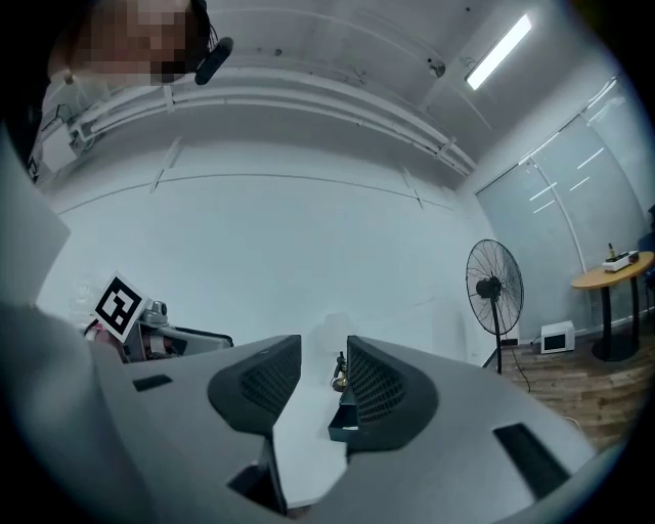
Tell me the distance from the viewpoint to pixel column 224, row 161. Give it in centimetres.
Approximately 103.1 cm

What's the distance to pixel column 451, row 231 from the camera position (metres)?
Approximately 1.706 m

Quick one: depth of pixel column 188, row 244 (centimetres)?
Approximately 75.5 cm

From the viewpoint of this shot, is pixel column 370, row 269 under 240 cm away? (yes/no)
Yes

